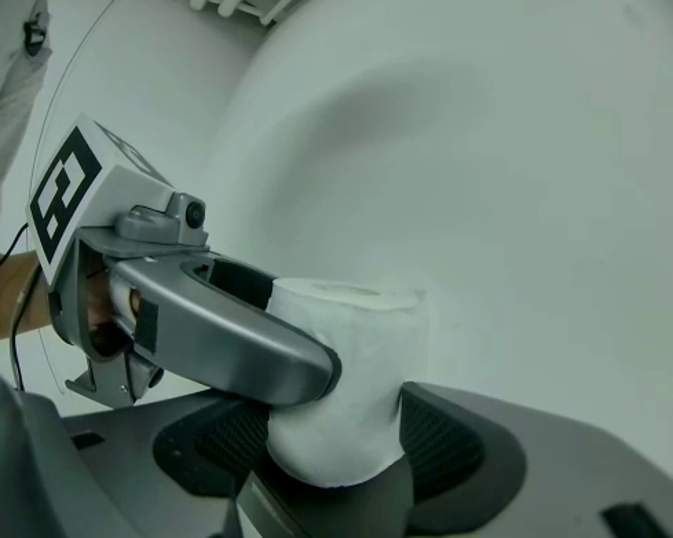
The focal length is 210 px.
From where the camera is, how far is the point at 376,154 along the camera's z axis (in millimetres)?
228

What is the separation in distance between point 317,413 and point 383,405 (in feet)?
0.10

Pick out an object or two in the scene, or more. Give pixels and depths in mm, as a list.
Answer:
- roll (361, 365): 76 mm

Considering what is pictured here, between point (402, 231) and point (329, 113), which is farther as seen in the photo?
point (329, 113)

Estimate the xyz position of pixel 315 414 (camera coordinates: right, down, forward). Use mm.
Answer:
(-8, 60, 74)

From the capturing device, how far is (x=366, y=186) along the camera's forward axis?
22.7 cm

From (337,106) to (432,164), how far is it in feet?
0.68

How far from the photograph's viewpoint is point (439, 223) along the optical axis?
6.90 inches

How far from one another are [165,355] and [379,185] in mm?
229

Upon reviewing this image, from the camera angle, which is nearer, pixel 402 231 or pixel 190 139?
pixel 402 231

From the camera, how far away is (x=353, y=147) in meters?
0.25

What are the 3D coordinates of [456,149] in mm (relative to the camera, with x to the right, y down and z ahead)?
(117, -118, 174)

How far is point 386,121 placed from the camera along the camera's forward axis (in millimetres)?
229

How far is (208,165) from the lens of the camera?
715 millimetres

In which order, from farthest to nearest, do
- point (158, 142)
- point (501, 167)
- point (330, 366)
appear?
point (158, 142) > point (501, 167) > point (330, 366)

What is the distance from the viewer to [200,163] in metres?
0.80

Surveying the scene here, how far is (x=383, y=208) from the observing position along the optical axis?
0.21m

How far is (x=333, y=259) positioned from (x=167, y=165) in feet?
3.18
